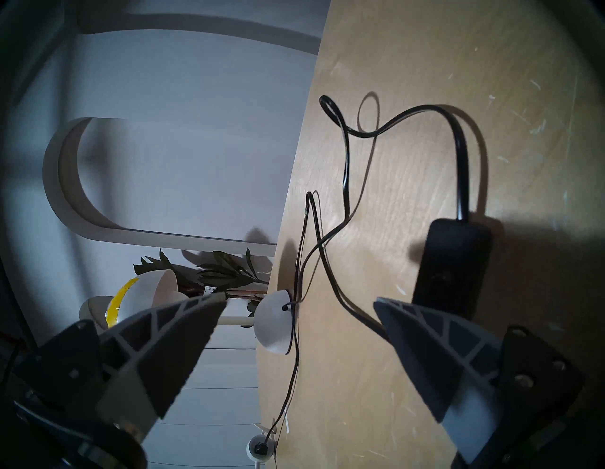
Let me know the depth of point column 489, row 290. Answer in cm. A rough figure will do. 9 cm.
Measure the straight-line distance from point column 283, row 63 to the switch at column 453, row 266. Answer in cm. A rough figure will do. 143 cm.
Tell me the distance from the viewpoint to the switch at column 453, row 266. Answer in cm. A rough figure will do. 9 cm.
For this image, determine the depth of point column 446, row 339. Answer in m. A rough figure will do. 0.07 m.
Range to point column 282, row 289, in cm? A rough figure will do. 44 cm.
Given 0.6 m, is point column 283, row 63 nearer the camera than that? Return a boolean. False
